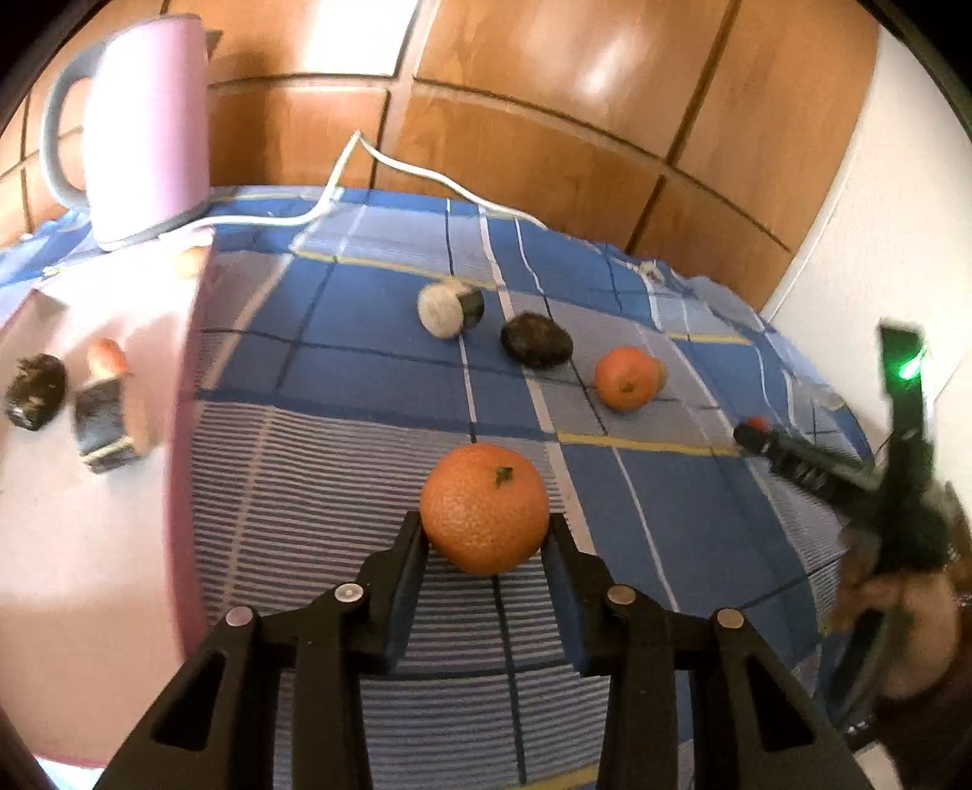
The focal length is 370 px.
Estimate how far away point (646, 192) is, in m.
0.44
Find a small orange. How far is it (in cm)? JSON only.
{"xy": [484, 508], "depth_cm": 9.9}
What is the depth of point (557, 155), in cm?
39.6
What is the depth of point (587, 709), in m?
0.10
